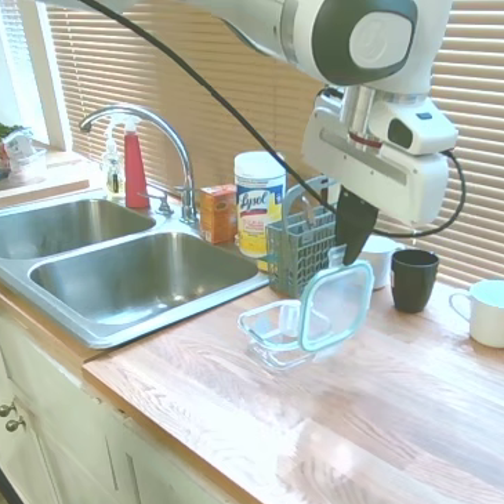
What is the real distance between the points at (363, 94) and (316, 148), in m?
0.124
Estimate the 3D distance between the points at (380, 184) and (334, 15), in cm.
19.4
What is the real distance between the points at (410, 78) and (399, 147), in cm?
6.4
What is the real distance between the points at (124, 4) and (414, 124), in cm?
28.5
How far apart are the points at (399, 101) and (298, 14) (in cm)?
13.6
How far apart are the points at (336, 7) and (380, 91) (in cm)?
11.5
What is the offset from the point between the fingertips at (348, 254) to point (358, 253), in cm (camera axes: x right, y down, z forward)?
1.2, -0.1, -0.6
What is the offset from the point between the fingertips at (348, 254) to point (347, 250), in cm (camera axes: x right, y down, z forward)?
-0.3, -0.3, -1.7
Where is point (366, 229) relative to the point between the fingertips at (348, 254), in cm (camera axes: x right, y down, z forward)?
1.9, -2.5, -3.7
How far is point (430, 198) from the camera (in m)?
0.554
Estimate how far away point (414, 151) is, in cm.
52.5
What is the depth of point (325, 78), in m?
0.476
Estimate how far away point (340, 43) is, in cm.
44.2
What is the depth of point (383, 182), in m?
0.587
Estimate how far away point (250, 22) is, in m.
0.504
